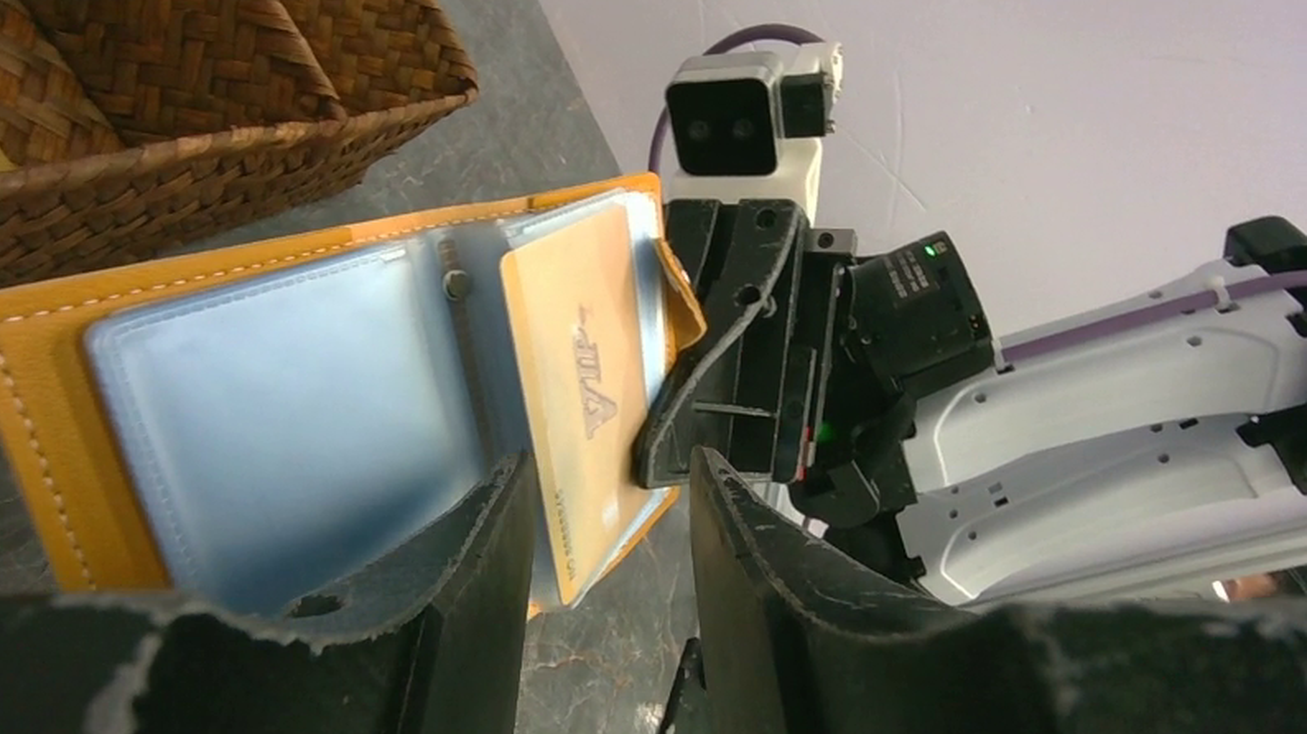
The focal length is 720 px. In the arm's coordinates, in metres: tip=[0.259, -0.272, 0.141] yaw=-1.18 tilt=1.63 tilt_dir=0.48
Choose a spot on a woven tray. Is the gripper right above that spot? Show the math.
Woven tray: at (262, 81)
Where the gripper would land: (221, 630)
Gap right in the image: about -0.085 m (measured parallel to the ground, though from here the point appears right of the landing spot)
Gap up in the image: about 0.123 m
Image right, in the arm's axes = (cos(yaw), sin(yaw)) = (cos(-1.18), sin(-1.18)) = (0.381, -0.925)
Image up, in the arm's axes = (-sin(yaw), cos(yaw)) = (0.925, 0.381)
Move = gap right * image right + gap up * image up = -0.085 * (0.381, -0.925) + 0.123 * (0.925, 0.381) = (0.081, 0.125) m
Target = tip + move = (0.259, -0.272) + (0.081, 0.125) = (0.340, -0.147) m
Length of the move = sqrt(0.081^2 + 0.125^2) = 0.149 m
Lined up (within 0.02 m)? 0.149 >= 0.02, so no
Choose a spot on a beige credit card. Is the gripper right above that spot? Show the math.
Beige credit card: at (567, 275)
Where the gripper would land: (221, 630)
Gap right in the image: about -0.025 m (measured parallel to the ground, though from here the point appears right of the landing spot)
Gap up in the image: about 0.033 m
Image right, in the arm's axes = (cos(yaw), sin(yaw)) = (cos(-1.18), sin(-1.18)) = (0.381, -0.925)
Image up, in the arm's axes = (-sin(yaw), cos(yaw)) = (0.925, 0.381)
Move = gap right * image right + gap up * image up = -0.025 * (0.381, -0.925) + 0.033 * (0.925, 0.381) = (0.021, 0.036) m
Target = tip + move = (0.259, -0.272) + (0.021, 0.036) = (0.280, -0.236) m
Length of the move = sqrt(0.021^2 + 0.036^2) = 0.042 m
Lined up (within 0.02 m)? 0.042 >= 0.02, so no
